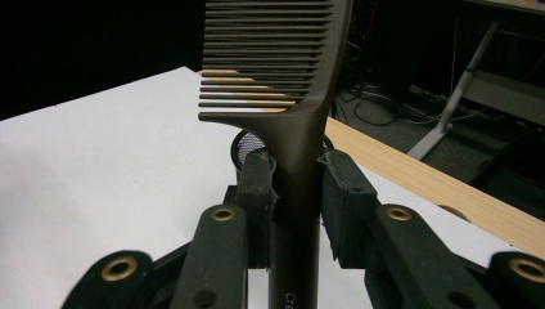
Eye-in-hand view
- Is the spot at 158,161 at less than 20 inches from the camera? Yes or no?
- yes
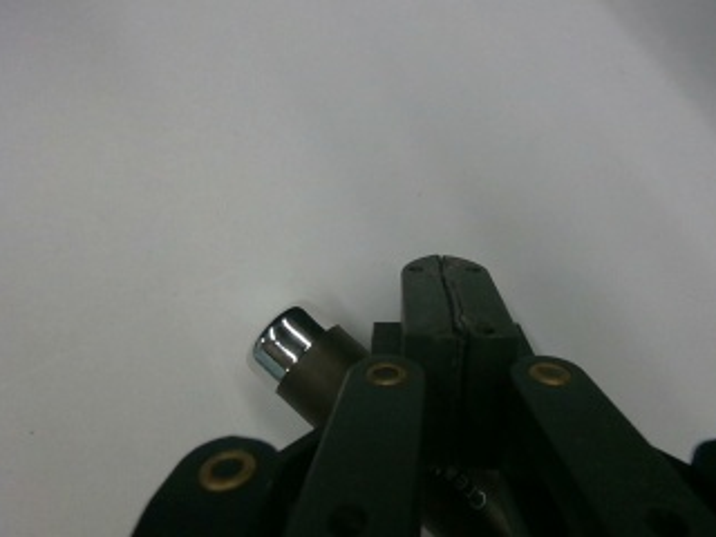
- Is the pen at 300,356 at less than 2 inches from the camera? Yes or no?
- no
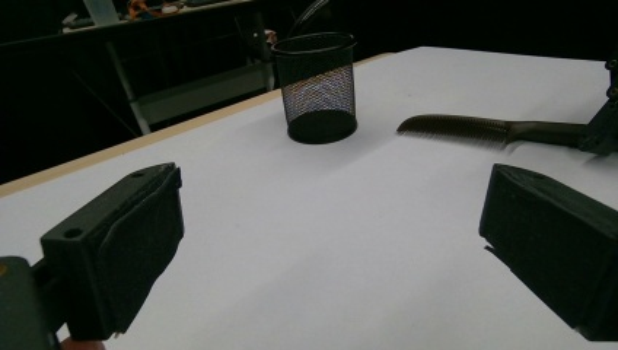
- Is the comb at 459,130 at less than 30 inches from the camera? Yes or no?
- yes
